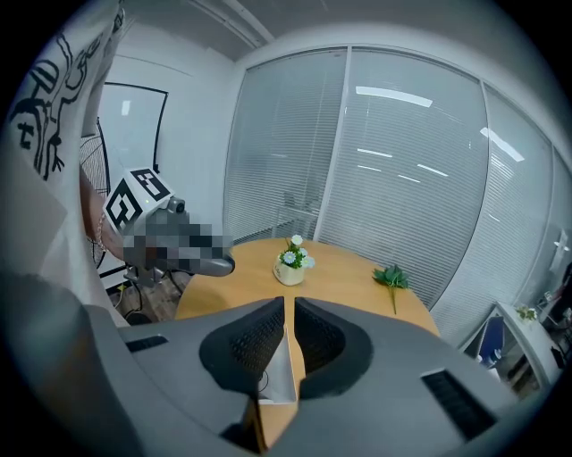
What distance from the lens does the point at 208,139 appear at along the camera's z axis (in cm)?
126.5

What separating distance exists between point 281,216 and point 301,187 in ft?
1.00

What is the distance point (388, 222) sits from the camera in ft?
2.57

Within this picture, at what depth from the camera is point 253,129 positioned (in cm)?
115.4

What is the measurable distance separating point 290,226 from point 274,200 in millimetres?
272

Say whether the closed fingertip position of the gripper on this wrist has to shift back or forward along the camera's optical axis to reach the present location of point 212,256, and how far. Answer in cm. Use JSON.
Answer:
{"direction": "forward", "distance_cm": 6.6}

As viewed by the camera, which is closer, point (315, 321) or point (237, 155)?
point (315, 321)

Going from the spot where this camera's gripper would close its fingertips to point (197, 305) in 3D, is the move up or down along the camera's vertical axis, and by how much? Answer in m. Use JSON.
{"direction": "down", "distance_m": 0.169}

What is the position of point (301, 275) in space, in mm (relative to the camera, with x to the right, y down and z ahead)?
(56, 178, 506)

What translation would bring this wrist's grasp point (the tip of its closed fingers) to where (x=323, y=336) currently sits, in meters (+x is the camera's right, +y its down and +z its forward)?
(0.029, 0.012, -0.038)

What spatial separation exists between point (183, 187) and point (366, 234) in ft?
5.88

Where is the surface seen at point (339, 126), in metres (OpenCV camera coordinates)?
(0.374, -0.746, 0.796)

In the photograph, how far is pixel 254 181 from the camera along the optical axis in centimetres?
126.2

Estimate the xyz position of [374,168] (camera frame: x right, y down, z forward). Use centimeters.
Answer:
(57.8, -41.0, 76.4)

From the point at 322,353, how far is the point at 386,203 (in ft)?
3.21

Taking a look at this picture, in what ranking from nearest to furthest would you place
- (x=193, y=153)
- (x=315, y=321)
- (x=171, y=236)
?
(x=315, y=321), (x=171, y=236), (x=193, y=153)

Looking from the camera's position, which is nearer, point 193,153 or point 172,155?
point 172,155

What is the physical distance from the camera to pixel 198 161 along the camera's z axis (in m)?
1.27

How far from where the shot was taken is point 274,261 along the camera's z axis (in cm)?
64.0

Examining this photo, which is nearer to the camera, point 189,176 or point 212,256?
point 212,256

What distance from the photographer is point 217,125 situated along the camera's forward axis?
4.184ft

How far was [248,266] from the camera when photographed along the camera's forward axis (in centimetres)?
56.0

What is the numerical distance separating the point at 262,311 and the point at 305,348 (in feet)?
0.18

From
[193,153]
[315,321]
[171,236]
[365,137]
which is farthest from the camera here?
[193,153]

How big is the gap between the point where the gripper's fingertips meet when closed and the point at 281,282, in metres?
0.42

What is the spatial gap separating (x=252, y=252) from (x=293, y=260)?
32.6 cm

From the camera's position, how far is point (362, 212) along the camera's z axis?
85.8 cm
